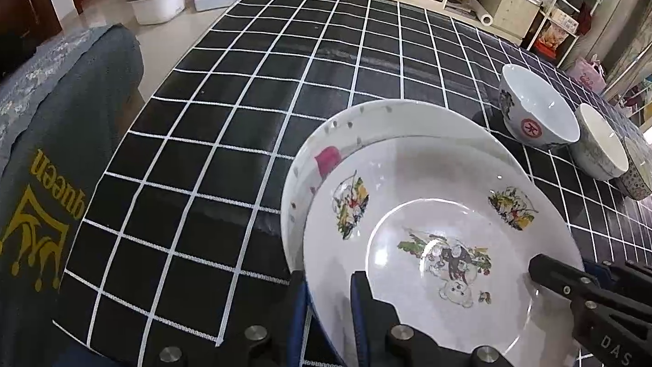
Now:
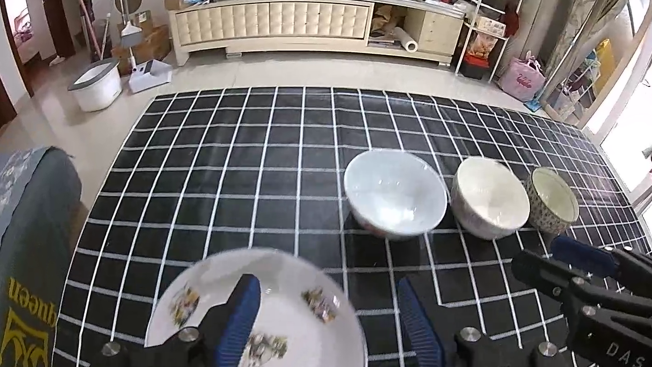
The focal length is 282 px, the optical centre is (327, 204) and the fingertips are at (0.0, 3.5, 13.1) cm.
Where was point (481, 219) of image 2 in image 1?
[603, 154]
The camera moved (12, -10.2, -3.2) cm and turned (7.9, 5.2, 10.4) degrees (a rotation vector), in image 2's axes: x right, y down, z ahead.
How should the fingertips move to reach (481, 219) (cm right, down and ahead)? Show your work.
Match in image 1: (603, 154)
Lens distortion: too large to triangulate
Estimated depth ≈ 27.1 cm
Right of the camera ≈ 16.6 cm
Down from the camera ≈ 1.6 cm
From the fingertips = (right, down, depth) − fingertips = (16.6, 1.6, 27.1) − (0.0, 3.5, 13.1) = (16.6, -1.9, 14.0) cm
Between the fingers? no
